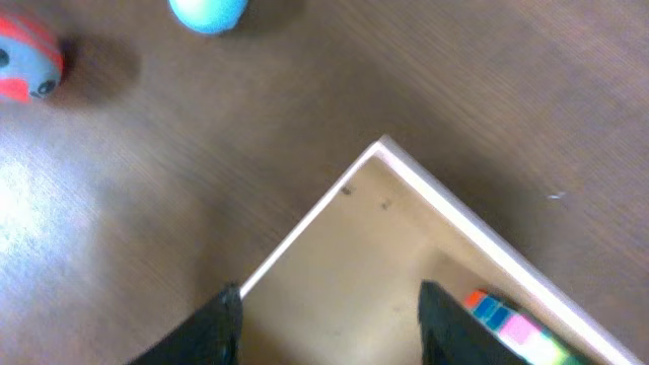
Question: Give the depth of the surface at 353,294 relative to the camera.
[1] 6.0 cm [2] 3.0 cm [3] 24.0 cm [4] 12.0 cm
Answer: 3

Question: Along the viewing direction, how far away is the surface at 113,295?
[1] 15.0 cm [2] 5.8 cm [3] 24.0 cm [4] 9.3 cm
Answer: 3

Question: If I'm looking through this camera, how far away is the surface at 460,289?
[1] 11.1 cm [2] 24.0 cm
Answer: 2

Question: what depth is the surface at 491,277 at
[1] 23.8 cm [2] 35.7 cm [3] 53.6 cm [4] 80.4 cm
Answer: 1

